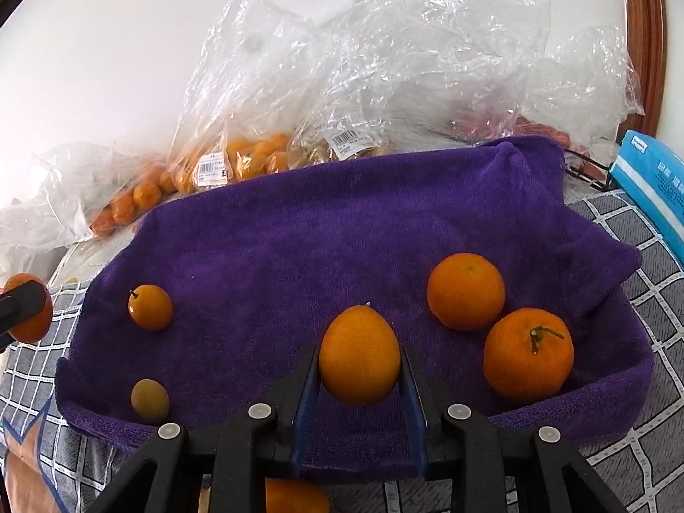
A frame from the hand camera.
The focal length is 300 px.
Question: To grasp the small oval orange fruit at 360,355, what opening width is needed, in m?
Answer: 0.030

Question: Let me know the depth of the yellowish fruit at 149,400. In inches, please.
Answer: 4.7

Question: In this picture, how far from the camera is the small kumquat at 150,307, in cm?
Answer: 16.1

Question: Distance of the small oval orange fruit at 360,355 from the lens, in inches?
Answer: 4.1

